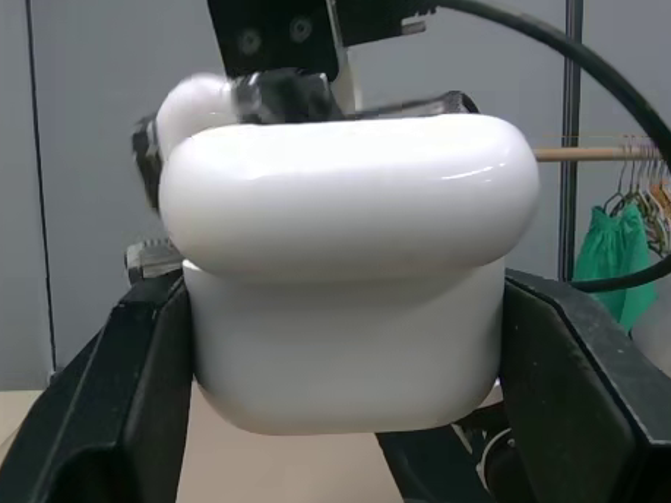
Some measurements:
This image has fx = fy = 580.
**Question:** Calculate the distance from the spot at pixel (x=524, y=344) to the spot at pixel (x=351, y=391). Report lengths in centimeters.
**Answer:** About 2.6 centimeters apart.

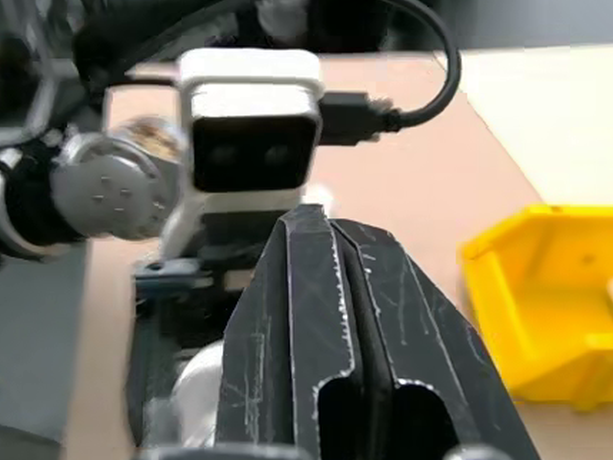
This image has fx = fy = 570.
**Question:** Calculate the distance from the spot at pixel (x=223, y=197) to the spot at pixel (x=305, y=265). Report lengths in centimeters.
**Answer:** About 12.8 centimeters apart.

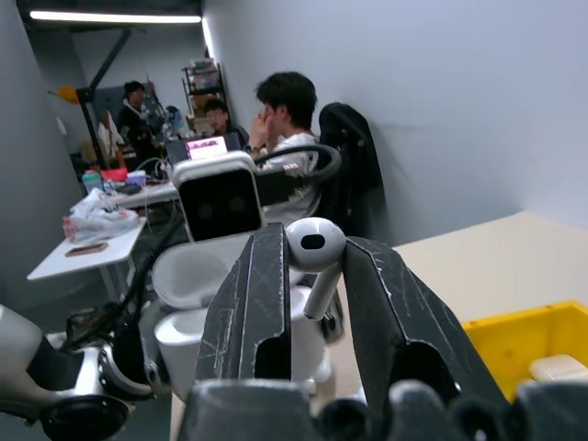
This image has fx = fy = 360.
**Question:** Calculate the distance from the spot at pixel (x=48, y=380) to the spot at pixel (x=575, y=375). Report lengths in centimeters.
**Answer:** About 47.7 centimeters apart.

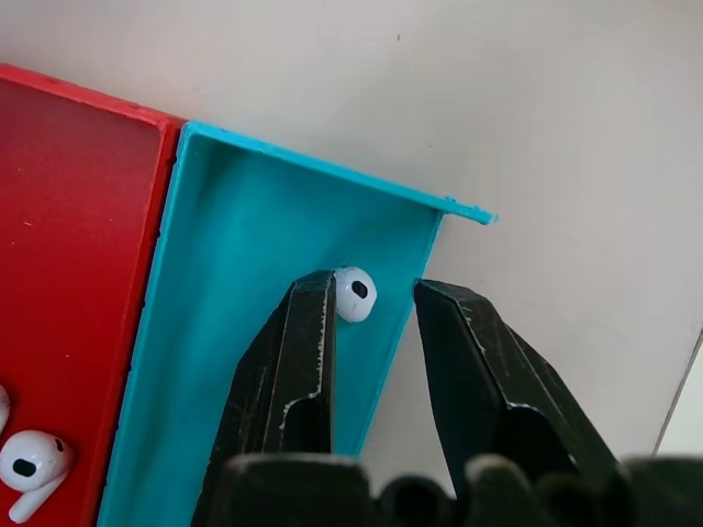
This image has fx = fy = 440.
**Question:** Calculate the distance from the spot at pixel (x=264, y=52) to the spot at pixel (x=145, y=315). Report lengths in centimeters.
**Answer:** About 6.7 centimeters apart.

